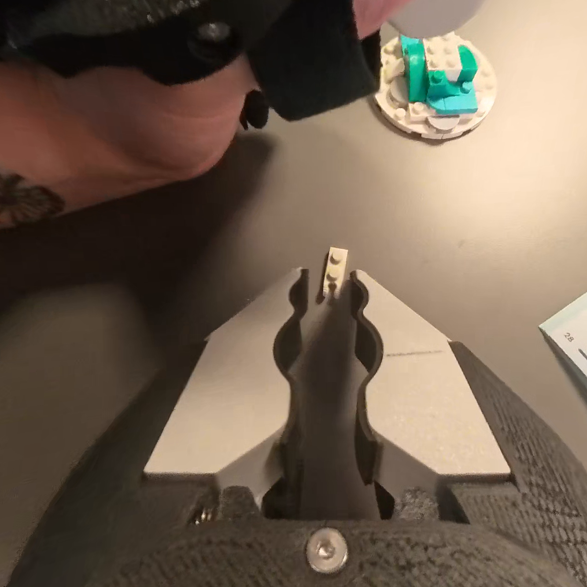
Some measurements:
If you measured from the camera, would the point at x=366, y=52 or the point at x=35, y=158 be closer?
The point at x=366, y=52.
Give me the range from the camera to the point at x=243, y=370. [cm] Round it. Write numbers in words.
Nine centimetres.
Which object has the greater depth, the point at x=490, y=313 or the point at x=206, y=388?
The point at x=490, y=313.
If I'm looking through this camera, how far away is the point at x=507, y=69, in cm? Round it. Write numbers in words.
Eighteen centimetres.
